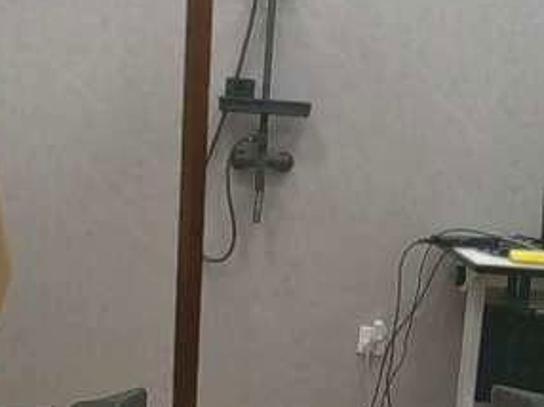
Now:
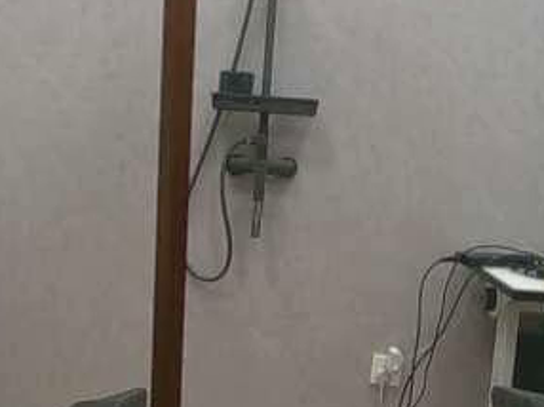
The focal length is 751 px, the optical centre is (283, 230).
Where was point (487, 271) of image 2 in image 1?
[457, 250]
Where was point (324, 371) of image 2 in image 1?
[317, 341]
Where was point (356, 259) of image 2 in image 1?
[345, 242]
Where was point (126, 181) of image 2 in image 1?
[143, 174]
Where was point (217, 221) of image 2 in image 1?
[223, 208]
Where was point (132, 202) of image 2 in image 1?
[148, 192]
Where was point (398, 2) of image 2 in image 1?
[381, 17]
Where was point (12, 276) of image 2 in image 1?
[42, 258]
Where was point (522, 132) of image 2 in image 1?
[490, 130]
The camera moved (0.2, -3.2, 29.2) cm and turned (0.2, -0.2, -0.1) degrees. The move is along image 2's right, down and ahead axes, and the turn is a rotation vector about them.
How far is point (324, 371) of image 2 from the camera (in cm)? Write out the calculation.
In image 1: (317, 341)
Lens distortion: small
Without the rotation = (317, 341) rotated by (-0.2, 0.2, 0.1) degrees = (319, 344)
Disparity in y = 344 - 371 = -27 px
Pixels from centre = 344 - 230 = 114 px
Depth = (focal length * move down - pixels from centre * move ahead) / disparity = (751 * (-3.2) - 114 * 29.2) / (-27) = (-2403.2 - 3328.8) / (-27) = -5732 / (-27) = 212.3 cm
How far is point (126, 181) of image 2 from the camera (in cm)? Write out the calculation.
In image 1: (143, 174)
Lens distortion: small
Without the rotation = (143, 174) rotated by (-0.2, 0.2, 0.1) degrees = (146, 176)
Disparity in x = 146 - 126 = 20 px
Pixels from centre = 146 - 283 = -137 px
Depth = (focal length * move right - pixels from centre * move ahead) / disparity = (751 * 0.2 - (-137) * 29.2) / 20 = (150.2 - (-4000.4)) / 20 = 4150.6 / 20 = 207.5 cm
